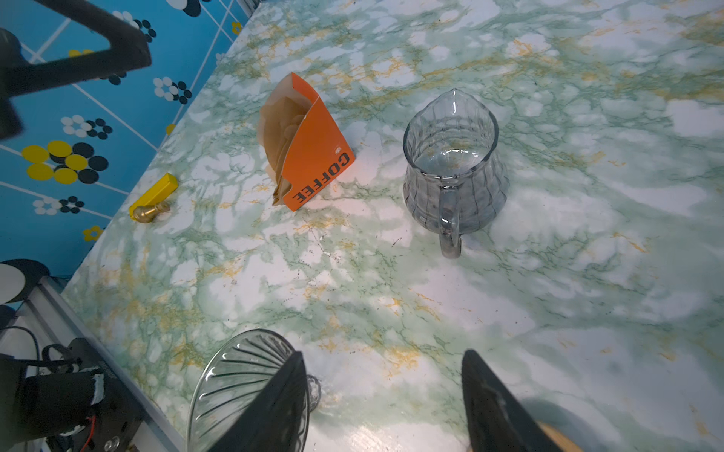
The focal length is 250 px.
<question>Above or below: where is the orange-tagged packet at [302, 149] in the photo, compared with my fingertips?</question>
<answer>Above.</answer>
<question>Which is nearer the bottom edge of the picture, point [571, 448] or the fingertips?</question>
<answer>Point [571, 448].</answer>
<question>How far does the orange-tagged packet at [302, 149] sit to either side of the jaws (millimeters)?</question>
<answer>83 mm left.</answer>
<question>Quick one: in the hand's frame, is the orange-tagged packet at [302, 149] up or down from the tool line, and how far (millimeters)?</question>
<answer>29 mm up.</answer>
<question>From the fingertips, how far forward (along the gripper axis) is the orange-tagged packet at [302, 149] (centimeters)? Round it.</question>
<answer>21 cm.</answer>
